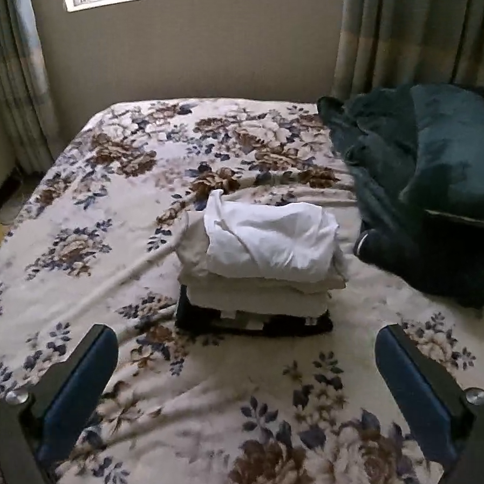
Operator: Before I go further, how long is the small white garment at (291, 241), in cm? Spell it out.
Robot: Twenty-two centimetres.
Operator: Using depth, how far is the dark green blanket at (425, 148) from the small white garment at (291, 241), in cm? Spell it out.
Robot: Fifty-three centimetres.
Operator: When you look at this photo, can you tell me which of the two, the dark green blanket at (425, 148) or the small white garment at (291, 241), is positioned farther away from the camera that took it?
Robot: The dark green blanket.
